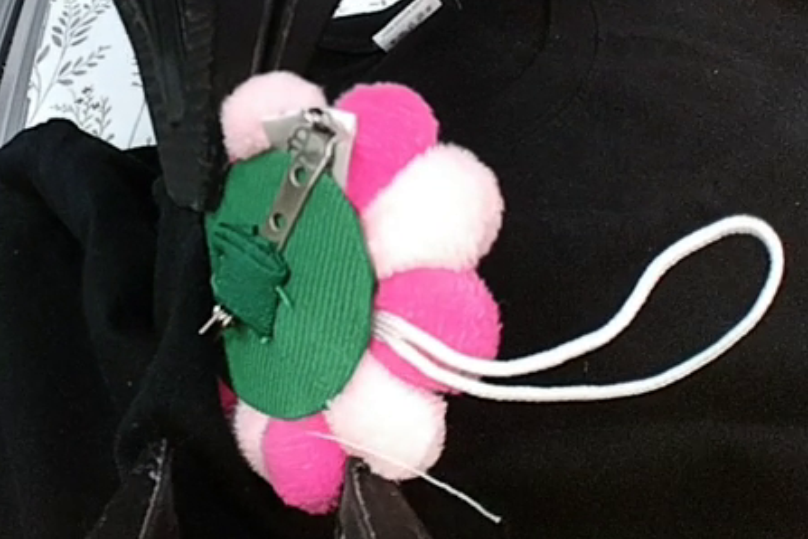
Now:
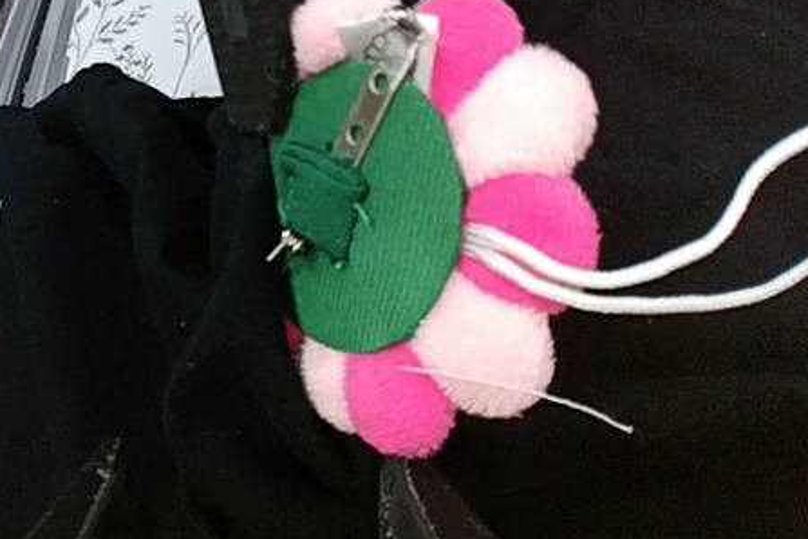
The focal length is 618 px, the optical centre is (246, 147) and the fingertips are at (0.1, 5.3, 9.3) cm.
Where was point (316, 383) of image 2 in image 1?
[246, 441]
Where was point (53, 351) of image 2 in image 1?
[17, 398]
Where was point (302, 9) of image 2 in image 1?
[230, 100]
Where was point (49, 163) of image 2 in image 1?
[9, 212]
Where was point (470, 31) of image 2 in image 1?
[385, 130]
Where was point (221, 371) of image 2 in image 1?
[161, 431]
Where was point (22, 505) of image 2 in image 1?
out of view
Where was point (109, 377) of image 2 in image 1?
[70, 423]
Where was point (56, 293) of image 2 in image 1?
[19, 341]
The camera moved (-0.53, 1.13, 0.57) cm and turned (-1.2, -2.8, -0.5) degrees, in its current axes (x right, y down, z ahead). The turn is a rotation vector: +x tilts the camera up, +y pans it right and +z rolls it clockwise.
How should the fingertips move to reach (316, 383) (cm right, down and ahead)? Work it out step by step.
Same point in image 1: (246, 441)
Lens distortion: too large to triangulate
Estimated depth ≈ 8.7 cm
Right of the camera ≈ 1.0 cm
Down from the camera ≈ 3.5 cm
Offset = (right, down, depth) − fingertips = (1.0, 3.5, 8.7) − (0.1, 5.3, 9.3) = (0.9, -1.8, -0.6) cm
Between the fingers? no
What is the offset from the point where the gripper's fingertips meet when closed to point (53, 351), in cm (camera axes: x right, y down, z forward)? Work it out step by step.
Same point in image 1: (17, 398)
Lens distortion: too large to triangulate
Estimated depth ≈ 15.2 cm
Right of the camera ≈ -5.1 cm
Down from the camera ≈ 5.4 cm
Offset = (right, down, depth) − fingertips = (-5.1, 5.4, 15.2) − (0.1, 5.3, 9.3) = (-5.2, 0.1, 5.9) cm
Between the fingers? no
